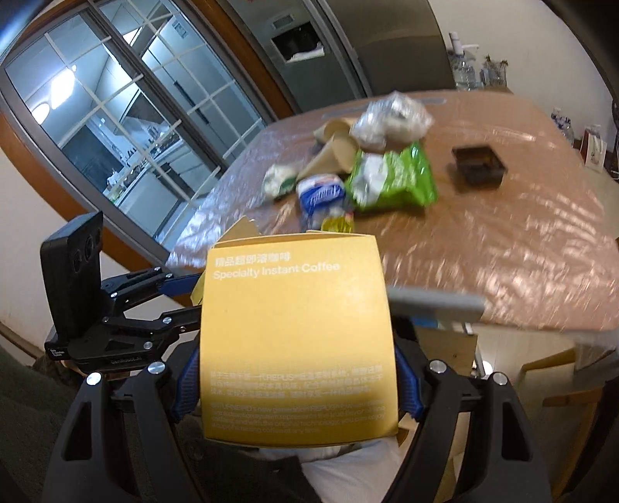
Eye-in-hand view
Please tell me the depth of the black tray near (480, 166) as seen from the camera. I need it in cm.
20.1 cm.
Please tell me the depth of the coffee box near (298, 340) as seen from the camera. I need it in cm.
8.1 cm.
Please tell me the depth of the spot at (430, 210) as seen from the camera. I need it in cm.
20.8 cm.
